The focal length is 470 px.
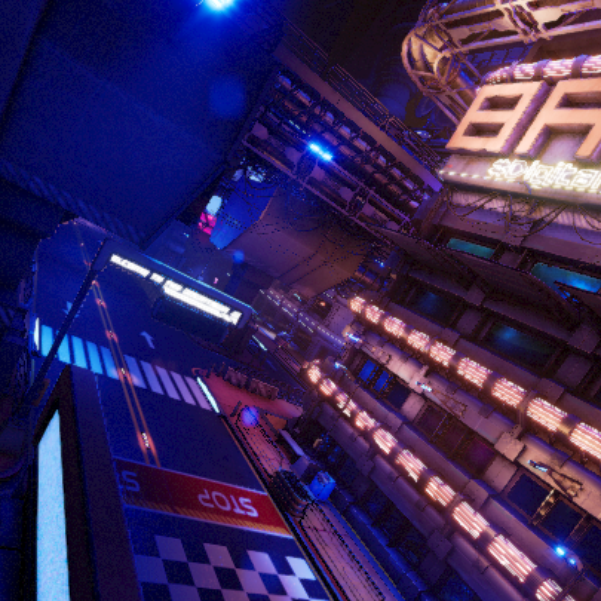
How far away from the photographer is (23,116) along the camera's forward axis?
36.9 ft

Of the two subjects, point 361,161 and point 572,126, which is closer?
point 572,126

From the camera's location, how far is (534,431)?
18.3 meters

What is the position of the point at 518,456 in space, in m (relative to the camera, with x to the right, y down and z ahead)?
(7.90, 5.81, 18.34)

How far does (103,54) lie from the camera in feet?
34.0

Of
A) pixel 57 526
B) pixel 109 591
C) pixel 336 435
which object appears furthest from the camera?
pixel 336 435

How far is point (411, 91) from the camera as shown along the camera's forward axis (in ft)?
230

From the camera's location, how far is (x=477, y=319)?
74.0 ft

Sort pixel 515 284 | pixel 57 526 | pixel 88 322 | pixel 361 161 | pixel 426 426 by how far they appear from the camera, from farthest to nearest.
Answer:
pixel 361 161, pixel 88 322, pixel 426 426, pixel 515 284, pixel 57 526

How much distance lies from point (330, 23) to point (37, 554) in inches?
3323

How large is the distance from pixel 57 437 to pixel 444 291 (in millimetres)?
22338

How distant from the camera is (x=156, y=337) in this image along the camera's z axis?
109 ft

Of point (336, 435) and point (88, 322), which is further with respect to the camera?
point (88, 322)

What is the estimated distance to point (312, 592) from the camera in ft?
52.7

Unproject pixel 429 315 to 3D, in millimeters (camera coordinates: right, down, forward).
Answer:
(6357, 838, 25026)

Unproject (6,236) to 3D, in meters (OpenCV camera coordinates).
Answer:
(-9.16, -1.97, 13.87)

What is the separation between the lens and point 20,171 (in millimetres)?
12699

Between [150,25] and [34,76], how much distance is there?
113 inches

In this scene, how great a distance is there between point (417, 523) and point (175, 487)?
10167 mm

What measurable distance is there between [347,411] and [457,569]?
27.3 feet

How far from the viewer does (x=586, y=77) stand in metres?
22.8

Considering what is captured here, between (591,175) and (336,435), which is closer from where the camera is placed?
(591,175)

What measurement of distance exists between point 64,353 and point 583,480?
21952 mm
